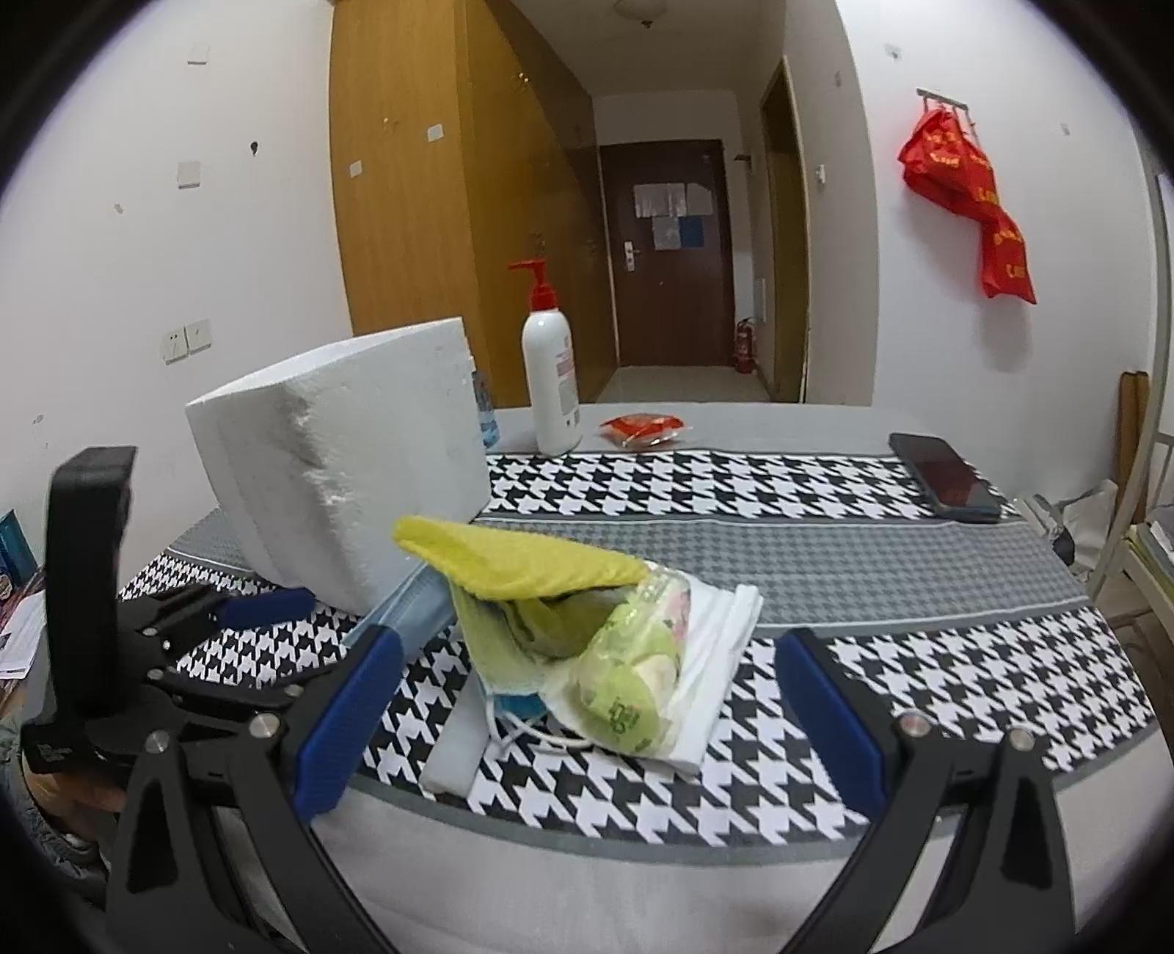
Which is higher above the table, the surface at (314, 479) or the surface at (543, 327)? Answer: the surface at (543, 327)
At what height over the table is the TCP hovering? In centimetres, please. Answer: 8.7 cm
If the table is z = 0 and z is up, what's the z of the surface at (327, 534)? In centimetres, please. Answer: 6.9 cm
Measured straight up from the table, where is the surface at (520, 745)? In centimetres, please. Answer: 0.0 cm
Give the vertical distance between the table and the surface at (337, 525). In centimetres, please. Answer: 7.4 cm
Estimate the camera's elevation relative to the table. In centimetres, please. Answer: 18.1 cm
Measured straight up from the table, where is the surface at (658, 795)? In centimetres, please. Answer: 0.0 cm
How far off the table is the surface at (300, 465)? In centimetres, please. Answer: 11.3 cm
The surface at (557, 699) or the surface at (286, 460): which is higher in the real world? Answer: the surface at (286, 460)
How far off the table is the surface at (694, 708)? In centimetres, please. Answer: 1.6 cm
